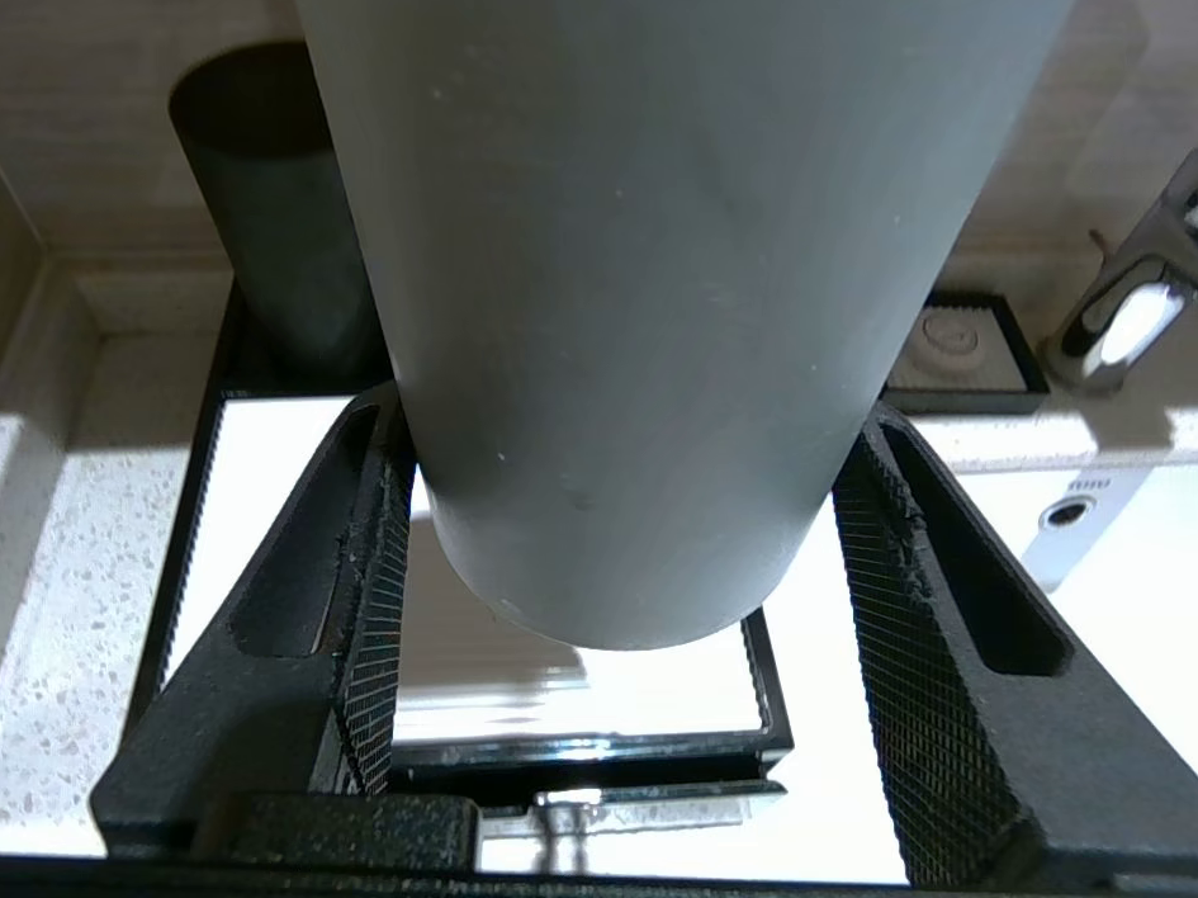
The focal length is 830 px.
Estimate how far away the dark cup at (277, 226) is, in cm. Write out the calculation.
Actual size: about 13.2 cm
Edges: (230, 52), (322, 391)
Apparent size = sqrt((322 - 230)^2 + (391 - 52)^2) = 351 px
Depth = focal length * actual size / apparent size = 830 * 13.2 / 351 = 31.2 cm
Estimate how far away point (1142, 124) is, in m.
0.420
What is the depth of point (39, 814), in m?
0.307
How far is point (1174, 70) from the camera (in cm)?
39.9
